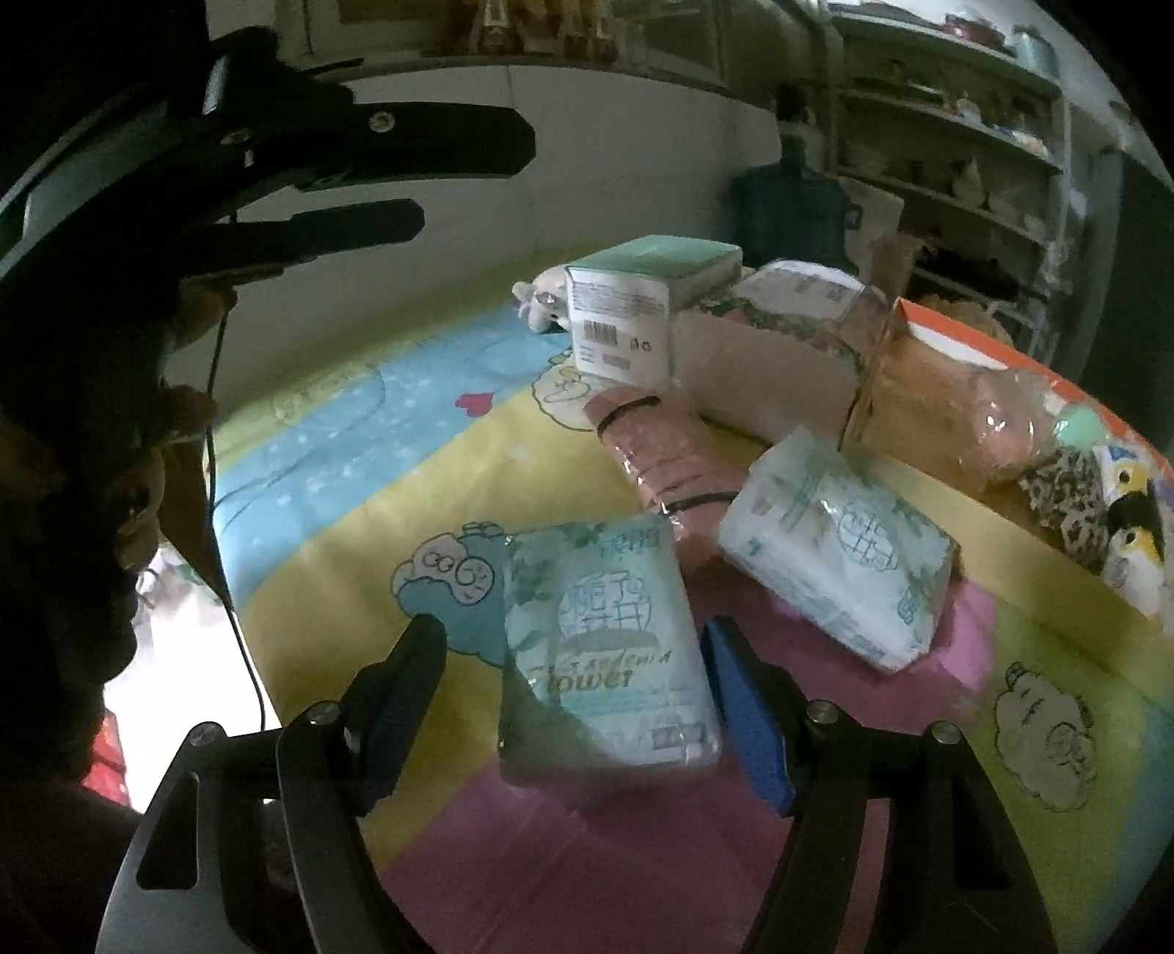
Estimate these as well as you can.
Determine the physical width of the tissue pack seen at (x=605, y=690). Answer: 4.7 cm
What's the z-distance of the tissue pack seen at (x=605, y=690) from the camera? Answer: 9.7 cm
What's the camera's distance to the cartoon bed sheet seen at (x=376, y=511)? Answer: 19.0 cm
